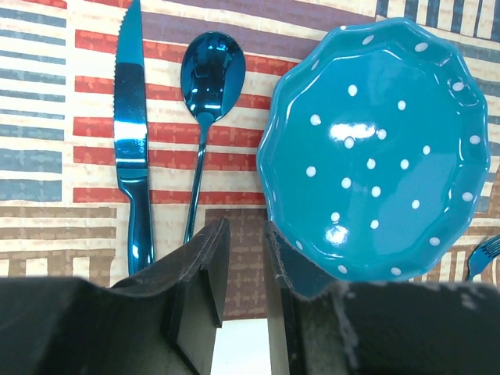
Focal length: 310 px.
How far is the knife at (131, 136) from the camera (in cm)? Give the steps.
True size ≈ 2.0 cm
Endpoints: (114, 138), (146, 136)
Size in pixels = √((146 − 114)² + (138 − 136)²) = 32 px
Depth = focal length × true size / size in pixels = 310 × 2.0 / 32 = 19.4 cm
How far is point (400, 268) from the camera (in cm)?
25.2
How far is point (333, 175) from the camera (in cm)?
23.0
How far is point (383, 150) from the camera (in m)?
0.239
